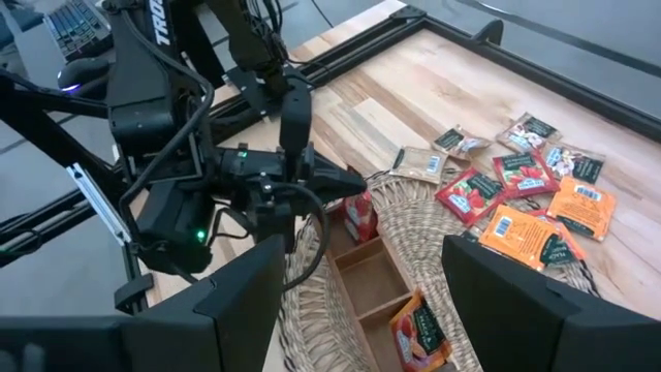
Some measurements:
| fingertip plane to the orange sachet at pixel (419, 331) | 0.16 metres. |
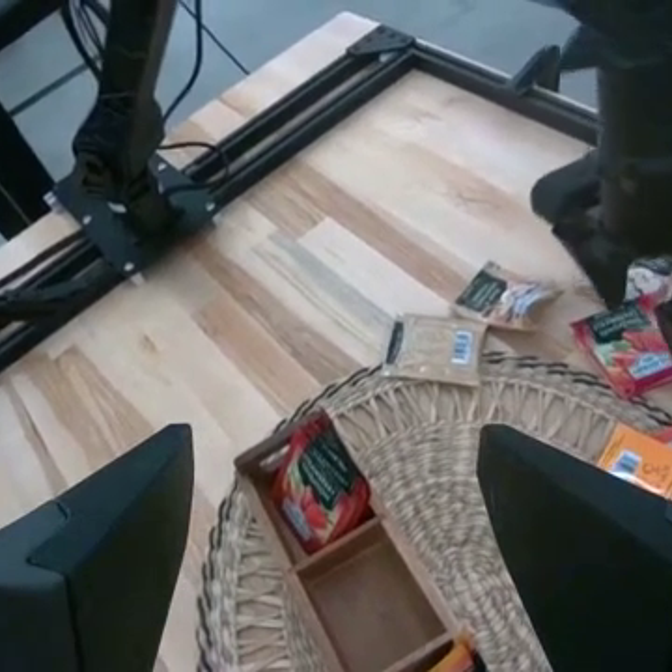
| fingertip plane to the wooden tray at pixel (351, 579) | 0.23 metres. |
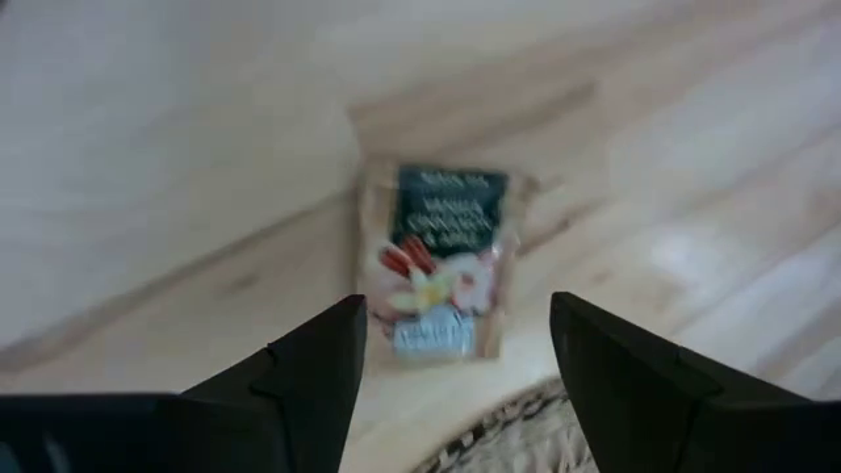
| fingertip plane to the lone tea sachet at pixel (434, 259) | 0.04 metres. |
